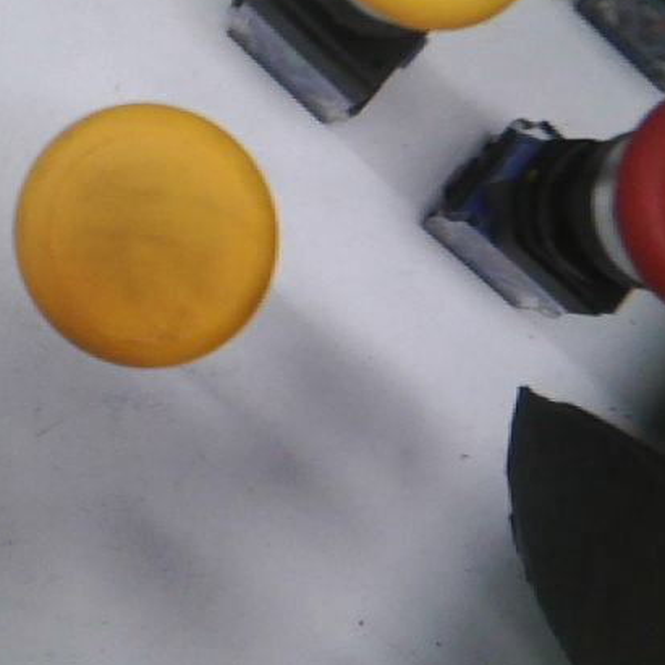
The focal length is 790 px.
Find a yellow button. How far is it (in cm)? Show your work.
Position in the image: (144, 232)
Endpoints: (15, 234), (277, 234)
Size in pixels = 277 - 15 = 262 px
Physical size ≈ 3.7 cm
Depth = focal length × physical size / size in pixels = 790 × 3.7 / 262 = 11.2 cm
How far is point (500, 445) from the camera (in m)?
0.199
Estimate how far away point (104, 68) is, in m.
0.184
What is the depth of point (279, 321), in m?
0.191
